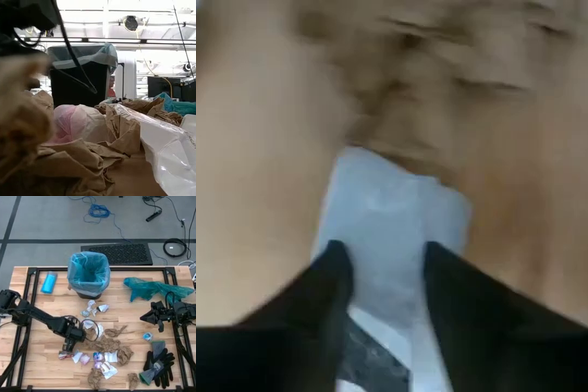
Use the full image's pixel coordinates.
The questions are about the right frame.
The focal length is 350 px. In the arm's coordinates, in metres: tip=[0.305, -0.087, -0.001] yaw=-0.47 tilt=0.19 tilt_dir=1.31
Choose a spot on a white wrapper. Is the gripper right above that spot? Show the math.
White wrapper: at (381, 223)
Where the gripper would land: (389, 261)
Gap right in the picture ≈ -0.002 m
Gap up in the picture ≈ 0.013 m
Picture right, in the arm's axes = (cos(yaw), sin(yaw)) = (cos(-0.47), sin(-0.47)) = (0.892, -0.453)
Picture up, in the arm's axes = (-sin(yaw), cos(yaw)) = (0.453, 0.892)
Move = gap right × picture right + gap up × picture up = -0.002 × (0.892, -0.453) + 0.013 × (0.453, 0.892) = (0.004, 0.013) m
New position = tip + move = (0.305, -0.087) + (0.004, 0.013) = (0.309, -0.074) m
Distance to move = √(0.004² + 0.013²) = 0.014 m
Lined up (within 0.02 m)? 0.014 < 0.02, so yes
